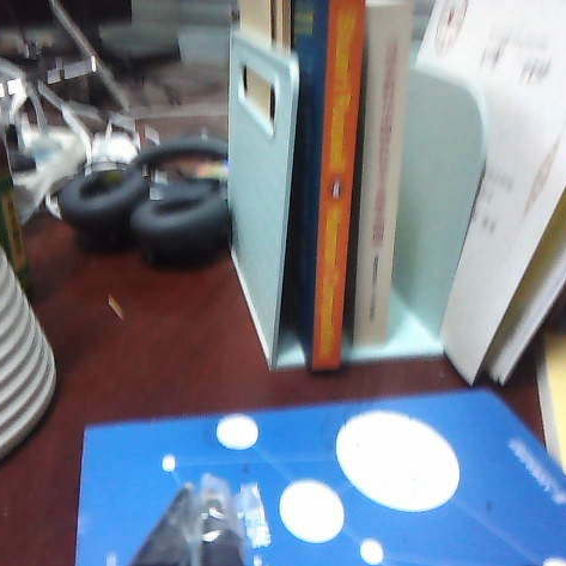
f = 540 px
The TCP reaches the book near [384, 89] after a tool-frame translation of 0.077 meters to the right, 0.033 meters up and 0.230 meters forward.
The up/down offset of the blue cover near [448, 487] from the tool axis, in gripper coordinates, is 0.120 meters down.
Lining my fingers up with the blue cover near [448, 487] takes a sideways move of 0.099 meters to the right.
